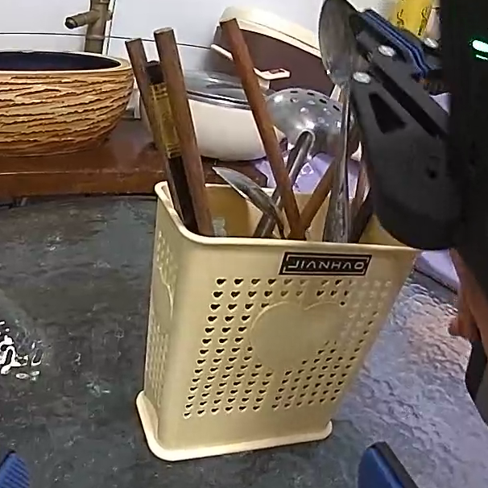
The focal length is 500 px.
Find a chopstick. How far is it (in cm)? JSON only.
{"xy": [167, 51], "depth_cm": 16.7}
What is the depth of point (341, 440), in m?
0.346
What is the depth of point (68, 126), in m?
0.715
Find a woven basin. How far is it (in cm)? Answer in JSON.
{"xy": [20, 102], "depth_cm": 64.8}
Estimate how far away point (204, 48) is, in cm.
111.1
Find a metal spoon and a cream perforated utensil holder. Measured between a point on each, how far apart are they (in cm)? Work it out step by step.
Metal spoon: pixel (239, 182), depth ≈ 24.5 cm
Cream perforated utensil holder: pixel (262, 331), depth ≈ 25.9 cm
Difference in the image plane ≈ 7.7 cm
Depth difference = 25.9 − 24.5 = 1.4 cm
Straight-line distance = √(difference in the image plane² + depth difference²) = √(7.7² + 1.4²) = 7.8 cm
